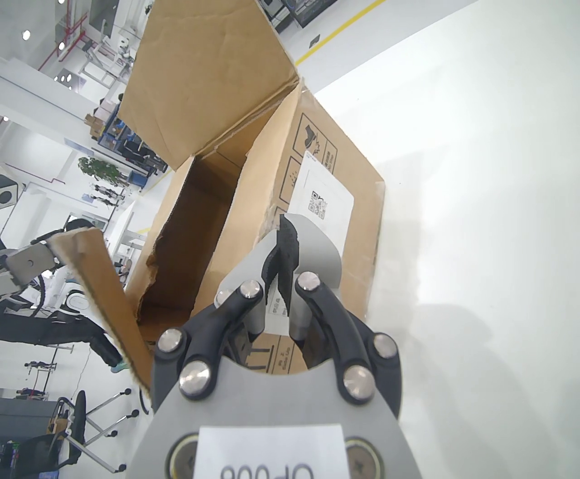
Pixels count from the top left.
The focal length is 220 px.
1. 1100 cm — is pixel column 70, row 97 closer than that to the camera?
Yep.
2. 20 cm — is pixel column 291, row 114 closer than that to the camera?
Yep.
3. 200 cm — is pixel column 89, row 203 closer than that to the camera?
Nope.
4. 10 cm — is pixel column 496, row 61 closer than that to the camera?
Nope.
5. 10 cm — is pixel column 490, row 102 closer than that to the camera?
Nope.
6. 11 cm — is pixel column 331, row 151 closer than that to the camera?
Nope.
